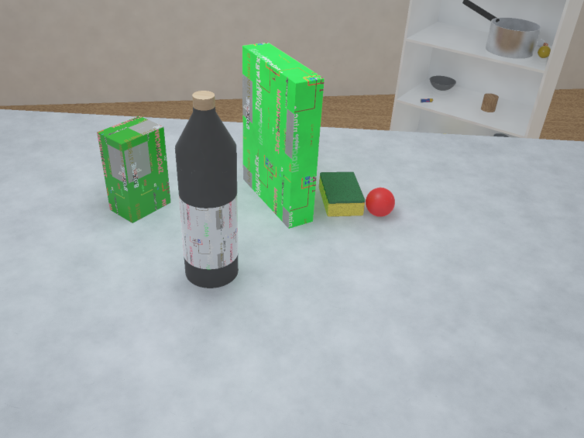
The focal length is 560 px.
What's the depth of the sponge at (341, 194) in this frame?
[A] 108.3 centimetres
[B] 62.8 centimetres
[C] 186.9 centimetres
[A] 108.3 centimetres
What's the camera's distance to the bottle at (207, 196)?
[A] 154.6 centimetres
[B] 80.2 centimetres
[B] 80.2 centimetres
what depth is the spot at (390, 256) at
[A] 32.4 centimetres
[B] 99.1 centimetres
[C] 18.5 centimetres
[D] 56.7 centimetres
[B] 99.1 centimetres
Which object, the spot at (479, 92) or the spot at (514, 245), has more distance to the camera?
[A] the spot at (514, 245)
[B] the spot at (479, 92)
[B] the spot at (479, 92)
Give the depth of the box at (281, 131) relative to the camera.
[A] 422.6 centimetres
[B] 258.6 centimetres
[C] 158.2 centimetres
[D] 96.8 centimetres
[D] 96.8 centimetres
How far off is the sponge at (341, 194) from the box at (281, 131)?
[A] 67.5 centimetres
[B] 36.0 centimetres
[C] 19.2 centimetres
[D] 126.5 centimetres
[C] 19.2 centimetres
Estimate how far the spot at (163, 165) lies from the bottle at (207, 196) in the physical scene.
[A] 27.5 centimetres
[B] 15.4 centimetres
[A] 27.5 centimetres
